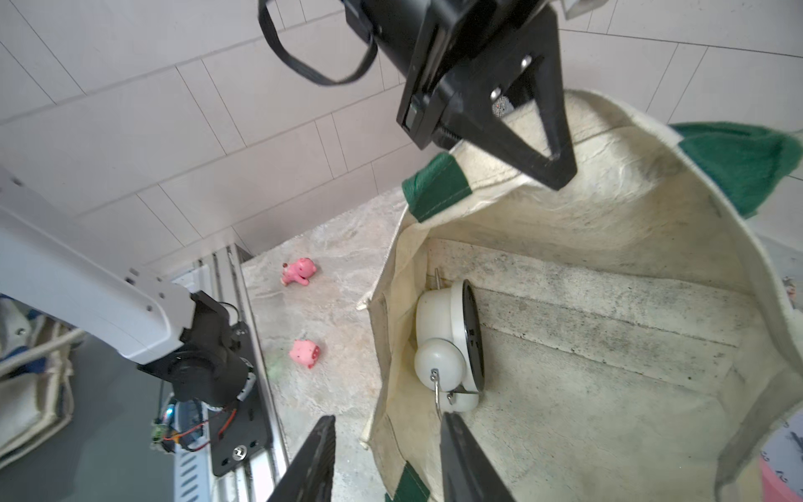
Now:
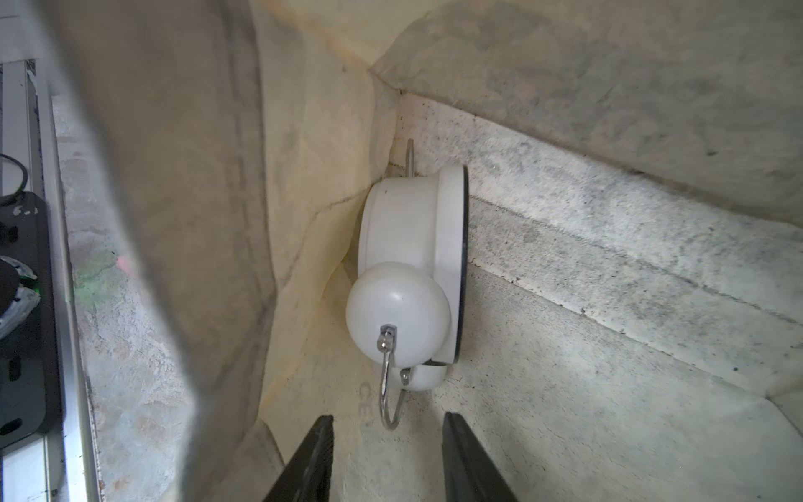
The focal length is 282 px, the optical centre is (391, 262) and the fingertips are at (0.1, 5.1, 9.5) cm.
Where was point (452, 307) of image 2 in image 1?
[465, 357]
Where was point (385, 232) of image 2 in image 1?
[427, 323]
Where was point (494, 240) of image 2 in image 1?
[501, 311]
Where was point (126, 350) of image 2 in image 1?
[295, 403]
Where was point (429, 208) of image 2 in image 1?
[447, 308]
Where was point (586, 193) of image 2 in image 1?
[548, 277]
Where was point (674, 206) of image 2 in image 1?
[602, 277]
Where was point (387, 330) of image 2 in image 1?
[433, 371]
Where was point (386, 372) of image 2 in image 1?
[437, 394]
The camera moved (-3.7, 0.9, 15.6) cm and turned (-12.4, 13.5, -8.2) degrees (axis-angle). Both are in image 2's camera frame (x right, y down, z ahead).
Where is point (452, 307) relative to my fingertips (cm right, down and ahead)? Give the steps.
In image 1: (465, 357)
Lens distortion: small
Corrected for the turn = (465, 357) rotated by (12.4, -13.5, 8.2) degrees = (386, 295)
Shift in x = 386 - 452 = -66 px
Pixels from centre = 386 - 391 = -5 px
Depth = (focal length · move right - pixels from centre · move ahead) / shift = (282 · (-3.7) - (-5) · 15.6) / (-66) = (-1043.4 - (-78)) / (-66) = -965.4 / (-66) = 14.6 cm
Right of the camera = (x - centre x) · depth / focal length = (452 - 391) · 14.6 / 282 = 3.2 cm
Down from the camera = (y - centre y) · depth / focal length = (307 - 262) · 14.6 / 282 = 2.3 cm
Offset = (right, down, depth) - fingertips = (3.2, 2.3, 14.6) - (0.1, 5.1, 9.5) = (3.1, -2.8, 5.1) cm
Would closing now pinch that exact spot? no
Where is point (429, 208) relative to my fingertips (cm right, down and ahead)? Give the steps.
In image 1: (447, 308)
Lens distortion: small
Corrected for the turn = (447, 308) rotated by (12.4, -13.5, 8.2) degrees = (377, 249)
Shift in x = 377 - 429 = -52 px
Pixels from centre = 377 - 391 = -14 px
Depth = (focal length · move right - pixels from centre · move ahead) / shift = (282 · (-3.7) - (-14) · 15.6) / (-52) = (-1043.4 - (-218.4)) / (-52) = -825 / (-52) = 15.9 cm
Right of the camera ≈ 2.1 cm
Down from the camera ≈ -2.8 cm
Offset = (right, down, depth) - fingertips = (2.1, -2.8, 15.9) - (0.1, 5.1, 9.5) = (2.0, -7.9, 6.4) cm
Would closing now pinch that exact spot? no
